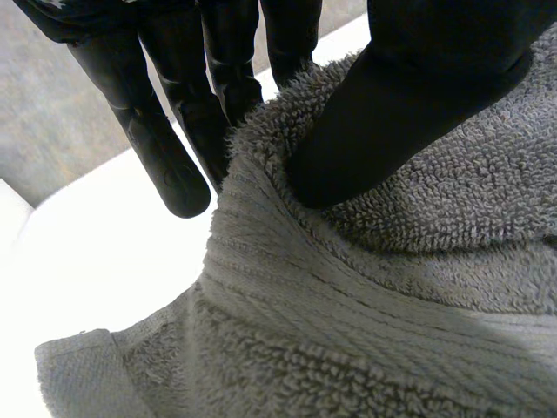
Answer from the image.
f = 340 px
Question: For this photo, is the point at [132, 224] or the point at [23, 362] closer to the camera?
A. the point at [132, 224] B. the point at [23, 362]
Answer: B. the point at [23, 362]

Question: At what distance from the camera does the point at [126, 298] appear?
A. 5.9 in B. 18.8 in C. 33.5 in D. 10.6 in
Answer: D. 10.6 in

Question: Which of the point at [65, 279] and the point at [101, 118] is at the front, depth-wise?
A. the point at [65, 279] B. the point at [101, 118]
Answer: A. the point at [65, 279]

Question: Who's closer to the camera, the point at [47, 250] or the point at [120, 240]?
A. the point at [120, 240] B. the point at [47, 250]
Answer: A. the point at [120, 240]

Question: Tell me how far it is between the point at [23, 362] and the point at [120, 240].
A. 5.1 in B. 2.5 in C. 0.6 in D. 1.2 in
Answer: A. 5.1 in

